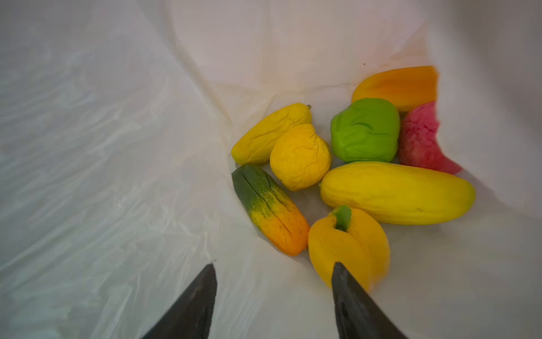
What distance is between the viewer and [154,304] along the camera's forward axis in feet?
0.764

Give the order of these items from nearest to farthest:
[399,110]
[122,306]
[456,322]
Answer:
[456,322], [399,110], [122,306]

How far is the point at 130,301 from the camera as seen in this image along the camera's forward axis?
0.808 ft

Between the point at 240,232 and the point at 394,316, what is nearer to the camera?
the point at 394,316

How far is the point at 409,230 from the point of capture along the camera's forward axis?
19.0cm

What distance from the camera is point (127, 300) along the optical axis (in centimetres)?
24.8

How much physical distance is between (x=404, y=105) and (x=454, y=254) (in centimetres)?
14.3

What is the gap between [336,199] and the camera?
182mm

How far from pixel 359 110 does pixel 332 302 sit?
0.180 m

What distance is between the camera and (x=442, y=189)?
158mm

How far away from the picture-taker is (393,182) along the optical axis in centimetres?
16.9

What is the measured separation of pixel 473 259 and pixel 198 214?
30.3 centimetres

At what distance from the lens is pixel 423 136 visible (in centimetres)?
18.0

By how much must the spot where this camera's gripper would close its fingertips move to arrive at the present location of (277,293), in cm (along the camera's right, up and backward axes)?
(0.6, -7.5, -10.5)

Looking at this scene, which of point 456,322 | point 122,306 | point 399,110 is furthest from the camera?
point 122,306

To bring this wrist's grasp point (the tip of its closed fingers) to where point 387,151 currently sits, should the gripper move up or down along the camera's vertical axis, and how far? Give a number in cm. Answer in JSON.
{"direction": "up", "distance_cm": 6.3}

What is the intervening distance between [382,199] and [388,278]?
0.074 m

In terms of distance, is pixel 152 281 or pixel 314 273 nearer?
pixel 314 273

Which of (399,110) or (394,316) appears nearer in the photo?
(394,316)

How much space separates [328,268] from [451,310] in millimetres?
110

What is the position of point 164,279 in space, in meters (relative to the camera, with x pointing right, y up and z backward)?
(-0.139, -0.138, -0.243)

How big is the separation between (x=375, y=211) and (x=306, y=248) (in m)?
0.084

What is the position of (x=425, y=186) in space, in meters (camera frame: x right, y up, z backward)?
(0.130, -0.017, -0.161)

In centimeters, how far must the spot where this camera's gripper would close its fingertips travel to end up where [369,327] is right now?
4.7

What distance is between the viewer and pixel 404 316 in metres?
0.164

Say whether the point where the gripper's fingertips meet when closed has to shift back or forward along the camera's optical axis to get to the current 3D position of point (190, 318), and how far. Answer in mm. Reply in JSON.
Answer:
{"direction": "back", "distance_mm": 27}

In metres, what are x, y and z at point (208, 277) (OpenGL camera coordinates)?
(-0.029, -0.047, -0.085)
